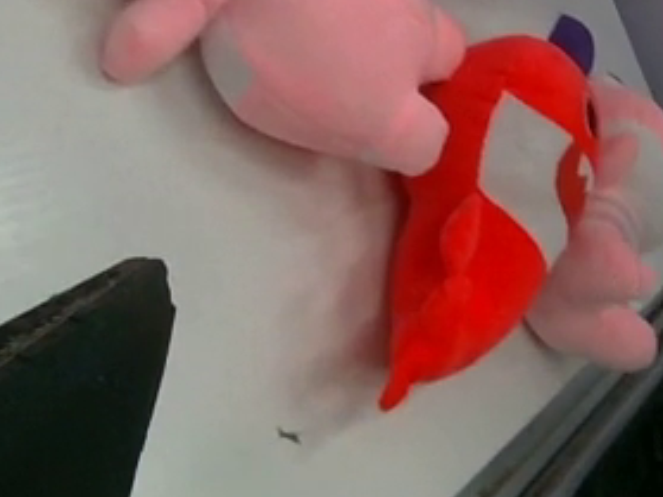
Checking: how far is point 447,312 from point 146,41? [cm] 15.9 centimeters
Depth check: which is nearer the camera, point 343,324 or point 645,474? point 343,324
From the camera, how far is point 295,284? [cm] 41.2 centimeters
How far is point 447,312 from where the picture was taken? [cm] 38.4 centimeters
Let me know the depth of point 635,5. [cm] 81.5 centimeters
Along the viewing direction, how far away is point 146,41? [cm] 35.4 centimeters
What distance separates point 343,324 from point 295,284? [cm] 3.2 centimeters
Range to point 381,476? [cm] 42.0 centimeters
